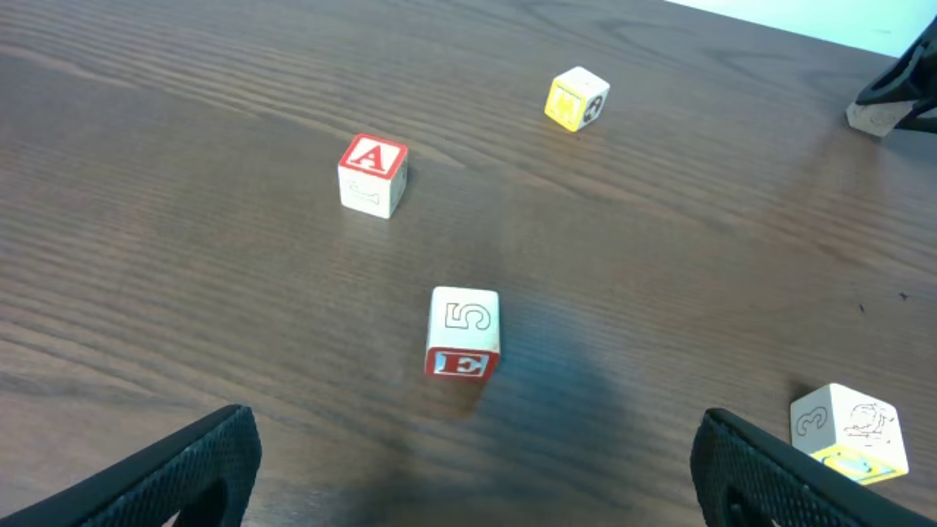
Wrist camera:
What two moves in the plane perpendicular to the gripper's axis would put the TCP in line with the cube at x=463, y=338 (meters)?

left: 0.003 m, down: 0.043 m

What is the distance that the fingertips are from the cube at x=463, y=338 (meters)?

around 0.103 m

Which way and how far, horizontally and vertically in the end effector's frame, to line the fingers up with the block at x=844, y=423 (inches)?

right: 6.4 in, down: 3.1 in

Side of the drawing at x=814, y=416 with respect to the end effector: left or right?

right

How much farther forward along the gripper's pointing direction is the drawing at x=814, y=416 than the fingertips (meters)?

around 0.094 m

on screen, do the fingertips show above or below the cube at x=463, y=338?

below

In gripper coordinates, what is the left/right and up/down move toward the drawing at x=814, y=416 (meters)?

right: 0.159 m, down: 0.087 m

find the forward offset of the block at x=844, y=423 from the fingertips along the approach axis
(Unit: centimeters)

around 8.2 cm

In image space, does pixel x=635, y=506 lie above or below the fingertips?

below

